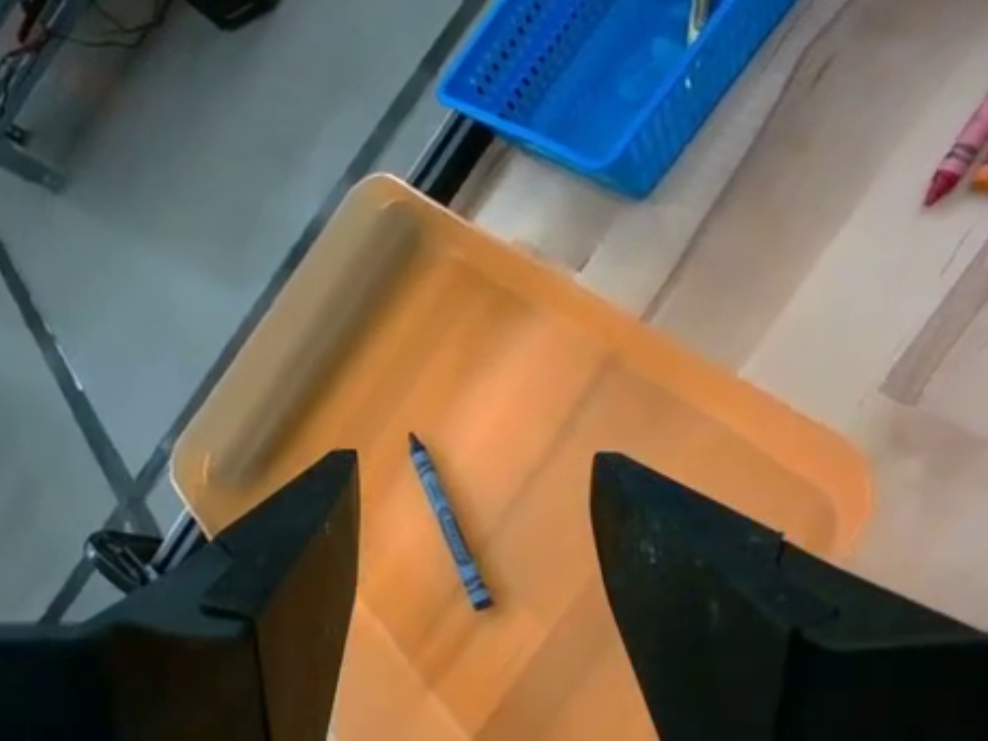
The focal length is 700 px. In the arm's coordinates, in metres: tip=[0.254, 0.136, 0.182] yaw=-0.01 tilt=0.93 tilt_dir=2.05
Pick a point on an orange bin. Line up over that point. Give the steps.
Orange bin: at (538, 441)
Where the gripper would land: (715, 597)
Offset right in the image ≈ -0.064 m
Offset up in the image ≈ 0.071 m
Image right, in the arm's axes = (cos(yaw), sin(yaw)) = (cos(-0.01), sin(-0.01)) = (1.000, -0.010)
Image up, in the arm's axes = (-sin(yaw), cos(yaw)) = (0.010, 1.000)
Move = offset right · image right + offset up · image up = -0.064 · (1.000, -0.010) + 0.071 · (0.010, 1.000) = (-0.063, 0.072) m
Goal = tip + move = (0.254, 0.136) + (-0.063, 0.072) = (0.191, 0.208) m
Length of the move = √((-0.063)² + 0.072²) = 0.096 m
Lined up already (within 0.02 m)? 0.096 ≥ 0.02, so no
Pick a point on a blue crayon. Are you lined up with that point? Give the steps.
Blue crayon: at (447, 520)
Where the gripper would land: (715, 597)
Offset right in the image ≈ -0.108 m
Offset up in the image ≈ 0.040 m
Image right, in the arm's axes = (cos(yaw), sin(yaw)) = (cos(-0.01), sin(-0.01)) = (1.000, -0.010)
Image up, in the arm's axes = (-sin(yaw), cos(yaw)) = (0.010, 1.000)
Move = offset right · image right + offset up · image up = -0.108 · (1.000, -0.010) + 0.040 · (0.010, 1.000) = (-0.108, 0.041) m
Goal = tip + move = (0.254, 0.136) + (-0.108, 0.041) = (0.146, 0.177) m
Length of the move = √((-0.108)² + 0.041²) = 0.116 m
Lined up (within 0.02 m)? 0.116 ≥ 0.02, so no
